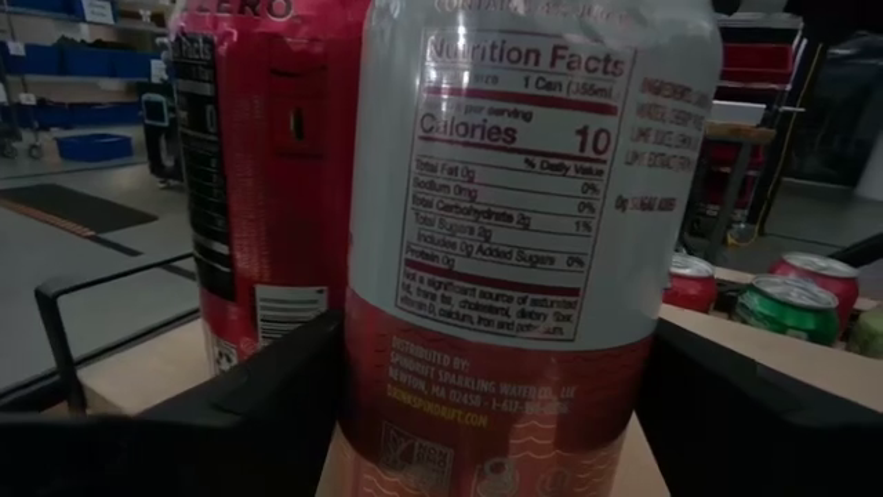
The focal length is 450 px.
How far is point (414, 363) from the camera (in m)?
0.076
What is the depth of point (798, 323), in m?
0.314
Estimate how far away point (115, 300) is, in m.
2.042
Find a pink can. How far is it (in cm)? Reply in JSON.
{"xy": [524, 249], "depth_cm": 6.9}
